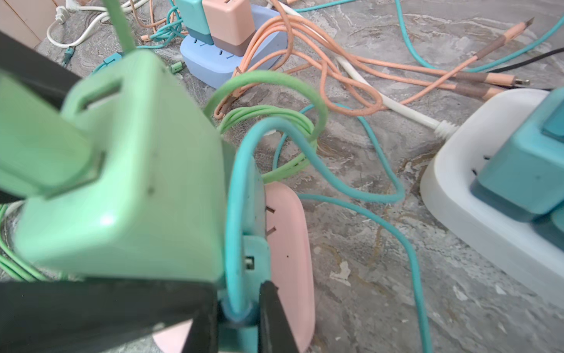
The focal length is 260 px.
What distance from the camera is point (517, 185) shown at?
0.14 m

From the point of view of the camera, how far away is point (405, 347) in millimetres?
163

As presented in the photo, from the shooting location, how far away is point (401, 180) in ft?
0.67

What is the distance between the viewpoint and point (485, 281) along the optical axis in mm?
175

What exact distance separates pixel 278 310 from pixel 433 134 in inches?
7.43

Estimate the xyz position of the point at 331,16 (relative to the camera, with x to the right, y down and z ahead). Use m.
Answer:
(0.053, -0.170, 0.296)

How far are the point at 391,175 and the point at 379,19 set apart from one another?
0.17 meters

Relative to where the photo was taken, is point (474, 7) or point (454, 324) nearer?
point (454, 324)

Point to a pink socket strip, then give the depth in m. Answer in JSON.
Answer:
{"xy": [287, 246], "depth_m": 0.142}

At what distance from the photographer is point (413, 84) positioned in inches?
9.42

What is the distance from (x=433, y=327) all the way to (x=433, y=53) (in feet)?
0.68

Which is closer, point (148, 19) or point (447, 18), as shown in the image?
point (447, 18)

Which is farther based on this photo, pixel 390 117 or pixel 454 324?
pixel 390 117

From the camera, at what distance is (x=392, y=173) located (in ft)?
0.68

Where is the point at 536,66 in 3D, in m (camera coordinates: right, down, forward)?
(0.191, -0.082, 0.238)

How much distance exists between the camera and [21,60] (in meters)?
0.05

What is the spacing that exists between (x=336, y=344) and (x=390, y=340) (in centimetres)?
2.9

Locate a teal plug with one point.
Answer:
(244,246)

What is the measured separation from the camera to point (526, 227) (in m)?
0.15
